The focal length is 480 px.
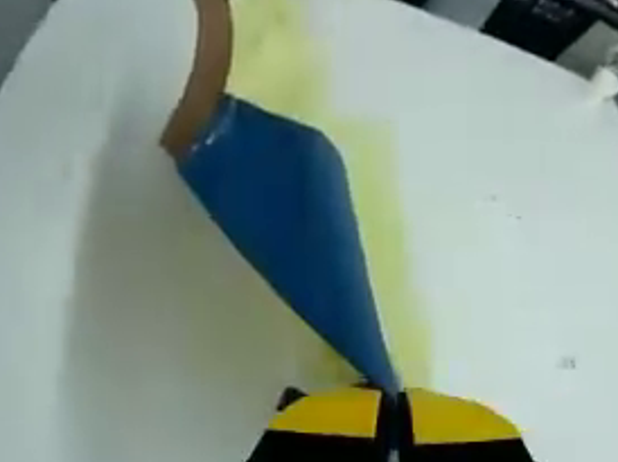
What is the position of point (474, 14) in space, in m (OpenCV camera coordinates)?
(0.841, -1.116, 2.183)

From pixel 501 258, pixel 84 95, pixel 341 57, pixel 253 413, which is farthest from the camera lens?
pixel 341 57

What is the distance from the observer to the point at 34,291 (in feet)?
1.033

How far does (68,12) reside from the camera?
491mm

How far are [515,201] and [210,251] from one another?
399 mm

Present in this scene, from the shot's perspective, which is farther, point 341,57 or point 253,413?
point 341,57

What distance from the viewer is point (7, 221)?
335 mm

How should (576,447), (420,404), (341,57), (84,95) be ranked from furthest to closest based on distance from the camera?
(341,57), (84,95), (576,447), (420,404)

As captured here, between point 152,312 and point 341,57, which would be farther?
point 341,57

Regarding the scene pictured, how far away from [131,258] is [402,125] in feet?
1.241

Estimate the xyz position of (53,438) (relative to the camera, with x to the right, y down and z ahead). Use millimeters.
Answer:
(-173, 140, 263)

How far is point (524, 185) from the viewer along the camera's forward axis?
608 mm

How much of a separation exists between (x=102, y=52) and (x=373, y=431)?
1.680 feet

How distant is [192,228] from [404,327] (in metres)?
0.196

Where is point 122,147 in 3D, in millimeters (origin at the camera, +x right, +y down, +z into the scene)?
(-175, -72, 417)

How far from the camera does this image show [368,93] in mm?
604

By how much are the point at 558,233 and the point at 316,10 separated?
1.612 ft

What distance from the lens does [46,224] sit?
13.69 inches

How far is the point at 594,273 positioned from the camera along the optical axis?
21.64 inches

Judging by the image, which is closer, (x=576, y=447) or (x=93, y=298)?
(x=93, y=298)

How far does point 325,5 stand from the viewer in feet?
2.343

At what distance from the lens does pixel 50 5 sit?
492 mm

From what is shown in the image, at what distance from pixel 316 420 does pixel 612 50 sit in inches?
107.75
